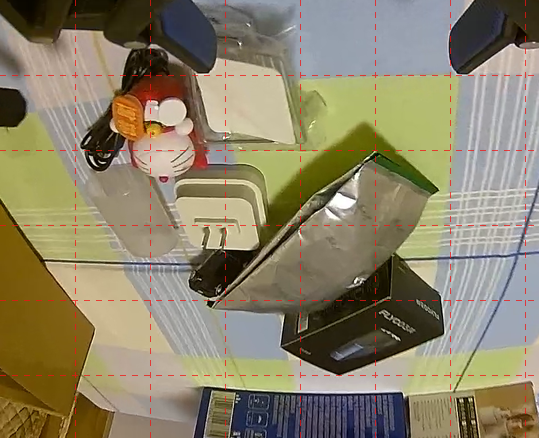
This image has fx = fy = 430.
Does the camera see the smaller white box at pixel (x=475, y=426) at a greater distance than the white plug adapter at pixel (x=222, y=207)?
yes
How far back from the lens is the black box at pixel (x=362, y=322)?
13.4 inches
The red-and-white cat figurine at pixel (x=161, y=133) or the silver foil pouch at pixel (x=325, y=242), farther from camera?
the silver foil pouch
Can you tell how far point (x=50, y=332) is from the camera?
16.8 inches
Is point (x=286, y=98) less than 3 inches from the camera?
no
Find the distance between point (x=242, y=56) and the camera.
7.6 inches
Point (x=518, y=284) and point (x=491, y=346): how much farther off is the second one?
3.2 inches
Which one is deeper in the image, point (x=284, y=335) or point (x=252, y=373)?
point (x=252, y=373)
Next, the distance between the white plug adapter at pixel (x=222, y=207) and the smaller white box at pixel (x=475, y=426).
17.9 inches
